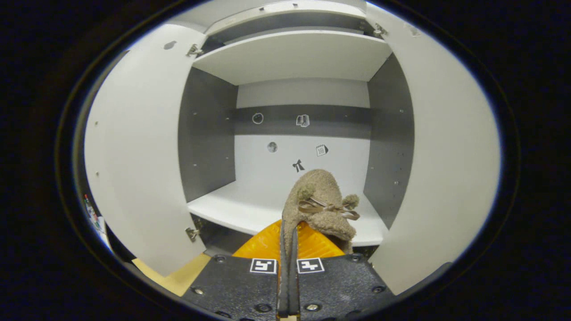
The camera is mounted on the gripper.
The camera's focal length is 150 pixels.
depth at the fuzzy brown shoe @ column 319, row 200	140 mm
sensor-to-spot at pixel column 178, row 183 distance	275 mm
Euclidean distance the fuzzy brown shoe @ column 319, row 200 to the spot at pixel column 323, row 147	343 mm
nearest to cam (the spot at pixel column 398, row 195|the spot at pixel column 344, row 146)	the spot at pixel column 398, row 195
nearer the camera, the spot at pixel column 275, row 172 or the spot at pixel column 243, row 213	the spot at pixel column 243, row 213
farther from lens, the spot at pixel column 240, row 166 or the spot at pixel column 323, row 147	the spot at pixel column 240, row 166
